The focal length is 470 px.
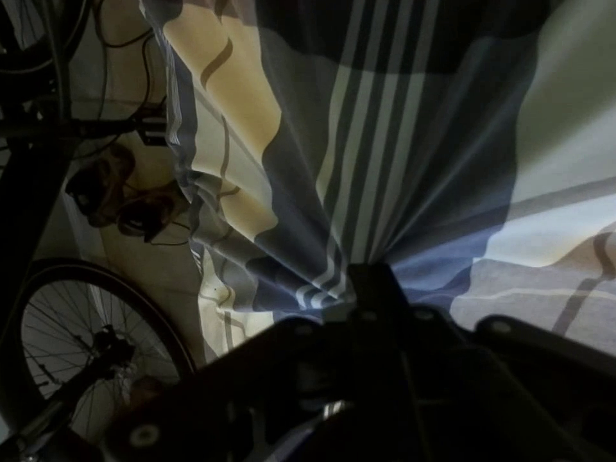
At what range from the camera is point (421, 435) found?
0.077 metres

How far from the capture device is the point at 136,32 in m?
1.078

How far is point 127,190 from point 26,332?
1.329ft

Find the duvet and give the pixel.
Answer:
[387, 128]

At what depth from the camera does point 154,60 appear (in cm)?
109.2

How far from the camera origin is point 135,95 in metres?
1.167

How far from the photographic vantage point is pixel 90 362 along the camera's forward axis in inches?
45.19

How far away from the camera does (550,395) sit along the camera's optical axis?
0.351ft

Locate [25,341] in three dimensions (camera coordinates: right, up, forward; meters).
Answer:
(-0.636, -0.248, 1.030)

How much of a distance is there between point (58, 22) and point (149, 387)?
4.006ft

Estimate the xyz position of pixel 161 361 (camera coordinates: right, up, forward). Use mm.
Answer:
(-479, -426, 1512)

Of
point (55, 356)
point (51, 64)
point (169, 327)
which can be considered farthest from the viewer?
point (169, 327)

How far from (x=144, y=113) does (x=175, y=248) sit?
34.9 centimetres

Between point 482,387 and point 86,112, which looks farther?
point 86,112

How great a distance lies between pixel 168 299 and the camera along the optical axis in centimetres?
134.8

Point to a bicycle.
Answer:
(92,340)

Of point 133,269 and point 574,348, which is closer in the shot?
point 574,348

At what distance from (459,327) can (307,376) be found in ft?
0.137

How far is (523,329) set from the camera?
120mm
